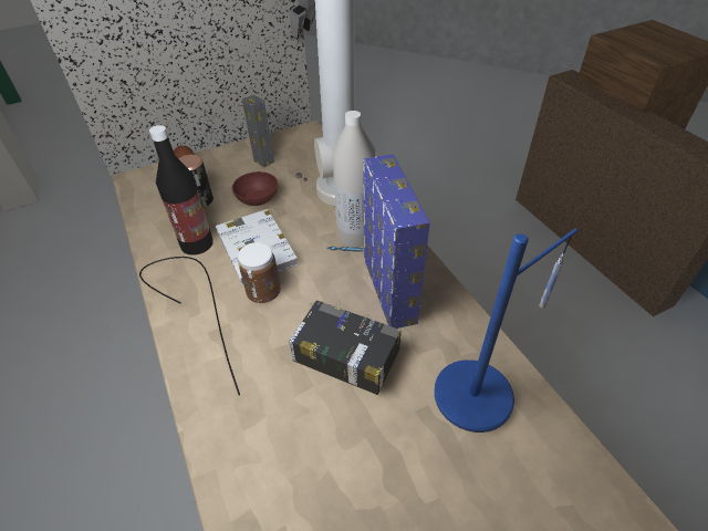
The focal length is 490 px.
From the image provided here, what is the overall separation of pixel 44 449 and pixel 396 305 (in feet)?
4.736

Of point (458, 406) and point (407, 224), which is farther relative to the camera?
point (458, 406)

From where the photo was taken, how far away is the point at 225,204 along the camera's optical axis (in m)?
1.257

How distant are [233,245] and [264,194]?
21.3 centimetres

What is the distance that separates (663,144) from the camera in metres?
1.694

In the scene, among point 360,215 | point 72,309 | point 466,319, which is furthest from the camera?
point 72,309

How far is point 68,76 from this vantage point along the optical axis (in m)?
1.230

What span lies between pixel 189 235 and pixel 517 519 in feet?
2.726

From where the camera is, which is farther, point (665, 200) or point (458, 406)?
point (665, 200)

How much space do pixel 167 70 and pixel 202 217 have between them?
1.677 ft

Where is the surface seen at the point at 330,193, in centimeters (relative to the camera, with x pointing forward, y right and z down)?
(122.3, -5.9, -18.0)

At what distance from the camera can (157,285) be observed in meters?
1.066

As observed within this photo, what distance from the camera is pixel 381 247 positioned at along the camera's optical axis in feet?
2.977

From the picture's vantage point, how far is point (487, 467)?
2.561 feet

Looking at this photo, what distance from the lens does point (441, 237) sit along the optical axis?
2.337 meters

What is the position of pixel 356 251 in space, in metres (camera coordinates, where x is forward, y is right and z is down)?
(1.126, 0.006, -0.032)

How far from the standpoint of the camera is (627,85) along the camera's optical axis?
6.016ft
